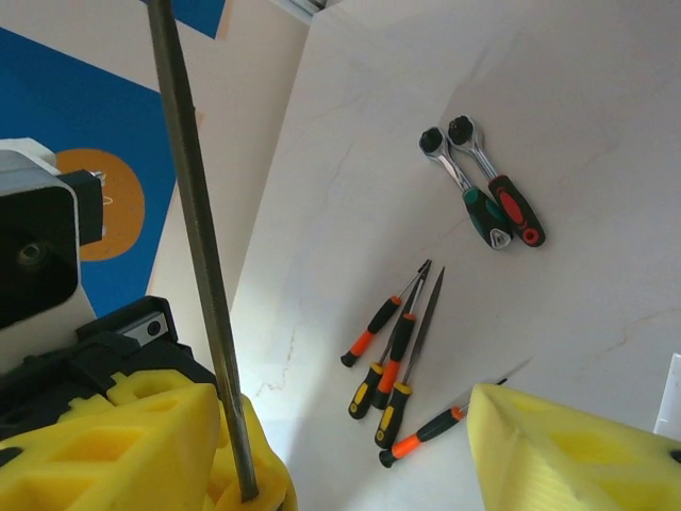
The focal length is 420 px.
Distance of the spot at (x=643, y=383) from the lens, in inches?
About 9.9 in from the camera.
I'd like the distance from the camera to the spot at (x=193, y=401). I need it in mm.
It's about 81 mm away.
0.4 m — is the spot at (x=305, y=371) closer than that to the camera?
no
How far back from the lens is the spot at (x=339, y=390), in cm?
The spot at (x=339, y=390) sits about 45.9 cm away.
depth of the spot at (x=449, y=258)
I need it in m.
That's 0.380 m.
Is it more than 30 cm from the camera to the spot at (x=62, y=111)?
yes
